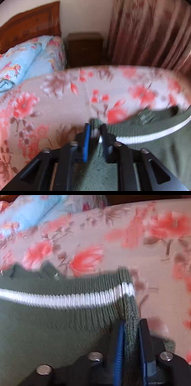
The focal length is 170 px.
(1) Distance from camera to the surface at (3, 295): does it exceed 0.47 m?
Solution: no
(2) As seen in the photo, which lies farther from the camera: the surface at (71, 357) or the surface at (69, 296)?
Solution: surface at (69, 296)
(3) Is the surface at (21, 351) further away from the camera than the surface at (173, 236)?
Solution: no
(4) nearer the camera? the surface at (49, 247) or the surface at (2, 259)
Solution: surface at (49, 247)
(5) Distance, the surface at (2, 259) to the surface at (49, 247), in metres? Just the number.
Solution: 0.156
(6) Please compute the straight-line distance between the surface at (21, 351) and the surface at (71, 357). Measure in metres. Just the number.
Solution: 0.058
